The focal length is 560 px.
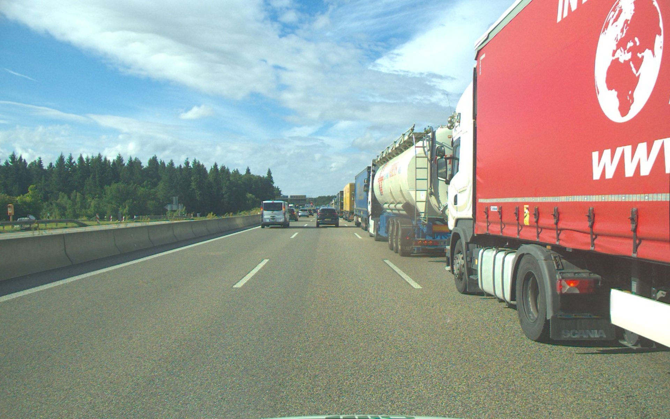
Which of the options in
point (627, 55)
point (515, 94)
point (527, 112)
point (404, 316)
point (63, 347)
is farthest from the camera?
point (404, 316)

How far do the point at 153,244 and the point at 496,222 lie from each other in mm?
16271

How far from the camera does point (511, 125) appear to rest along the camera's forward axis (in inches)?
296

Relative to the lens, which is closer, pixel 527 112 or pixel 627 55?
pixel 627 55

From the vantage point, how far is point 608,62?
493cm

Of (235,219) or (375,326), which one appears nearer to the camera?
(375,326)

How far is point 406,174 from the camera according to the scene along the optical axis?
17.1 meters

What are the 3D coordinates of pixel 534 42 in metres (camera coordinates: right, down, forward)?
(2.32, -1.86, 6.72)

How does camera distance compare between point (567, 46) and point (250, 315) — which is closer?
point (567, 46)

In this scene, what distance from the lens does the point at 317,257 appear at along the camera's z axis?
17.5 metres

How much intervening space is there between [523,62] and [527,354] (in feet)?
11.0

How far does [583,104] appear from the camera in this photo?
17.8 feet

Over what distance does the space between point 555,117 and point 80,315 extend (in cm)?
673

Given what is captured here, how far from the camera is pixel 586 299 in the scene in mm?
5993

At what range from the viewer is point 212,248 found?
21.0m

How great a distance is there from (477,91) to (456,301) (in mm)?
3338

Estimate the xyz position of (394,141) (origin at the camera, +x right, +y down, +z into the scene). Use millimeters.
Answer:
(1944, -2180, 20115)

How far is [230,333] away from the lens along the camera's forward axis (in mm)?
6887

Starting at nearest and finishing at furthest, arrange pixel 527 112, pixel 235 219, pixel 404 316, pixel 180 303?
pixel 527 112 < pixel 404 316 < pixel 180 303 < pixel 235 219

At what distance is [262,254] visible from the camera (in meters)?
18.6

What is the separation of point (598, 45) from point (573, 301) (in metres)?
2.50

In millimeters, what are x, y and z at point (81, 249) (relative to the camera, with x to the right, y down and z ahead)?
(-7132, 1133, 15512)

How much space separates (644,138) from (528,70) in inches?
102
